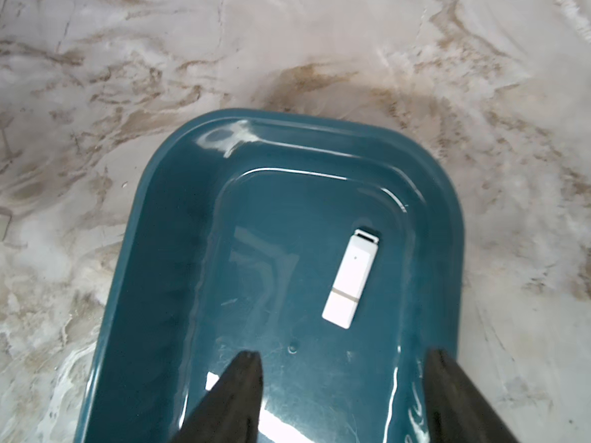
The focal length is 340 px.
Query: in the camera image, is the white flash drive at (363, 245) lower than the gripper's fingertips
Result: no
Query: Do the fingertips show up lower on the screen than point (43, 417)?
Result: no
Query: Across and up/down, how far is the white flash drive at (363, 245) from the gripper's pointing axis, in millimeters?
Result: 10 right, 44 down
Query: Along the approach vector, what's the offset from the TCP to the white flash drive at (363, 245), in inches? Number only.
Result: 4.3
